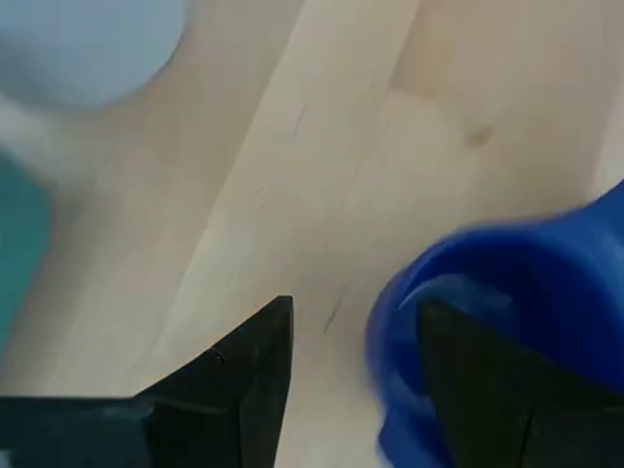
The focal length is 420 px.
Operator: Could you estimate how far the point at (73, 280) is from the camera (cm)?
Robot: 16.0 cm
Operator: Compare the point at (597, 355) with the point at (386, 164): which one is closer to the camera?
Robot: the point at (597, 355)
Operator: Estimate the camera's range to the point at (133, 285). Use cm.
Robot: 16.1 cm
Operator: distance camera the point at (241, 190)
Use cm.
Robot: 17.0 cm
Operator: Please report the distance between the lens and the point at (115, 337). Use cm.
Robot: 15.7 cm
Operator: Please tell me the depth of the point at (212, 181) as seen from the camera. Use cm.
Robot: 17.0 cm
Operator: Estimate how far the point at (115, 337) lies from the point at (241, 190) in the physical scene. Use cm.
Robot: 7.3 cm
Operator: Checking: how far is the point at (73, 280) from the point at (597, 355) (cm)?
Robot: 18.4 cm
